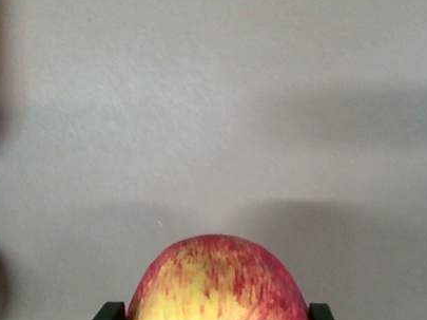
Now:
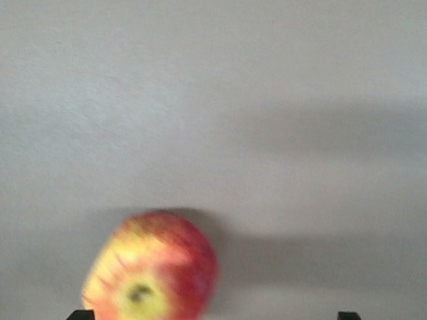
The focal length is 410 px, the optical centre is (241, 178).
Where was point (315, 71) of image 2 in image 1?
[365, 35]
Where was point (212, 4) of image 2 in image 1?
out of view
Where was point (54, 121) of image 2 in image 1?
[88, 103]
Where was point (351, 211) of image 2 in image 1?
[408, 189]
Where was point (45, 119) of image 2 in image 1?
[79, 101]
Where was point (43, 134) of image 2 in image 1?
[77, 117]
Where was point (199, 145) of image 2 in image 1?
[240, 122]
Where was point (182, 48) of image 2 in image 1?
[219, 17]
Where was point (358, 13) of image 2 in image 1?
out of view
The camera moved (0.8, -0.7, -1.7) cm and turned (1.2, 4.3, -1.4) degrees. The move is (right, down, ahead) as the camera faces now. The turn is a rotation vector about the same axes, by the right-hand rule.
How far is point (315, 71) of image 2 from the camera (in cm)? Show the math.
In image 1: (365, 35)
Lens distortion: small
With the camera's turn undone = (365, 35) rotated by (-1.2, -4.3, 1.4) degrees = (335, 50)
Parallax in y = 50 - 71 = -21 px
Pixels from centre = 50 - 178 = -128 px
Depth = (focal length · move down - pixels from centre · move ahead) / parallax = (410 · (-0.7) - (-128) · (-1.7)) / (-21) = (-287 - 217.6) / (-21) = -504.6 / (-21) = 24.0 cm
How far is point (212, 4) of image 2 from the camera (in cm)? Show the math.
In image 1: out of view, so can't triangulate
Estimated depth ≈ 24.1 cm
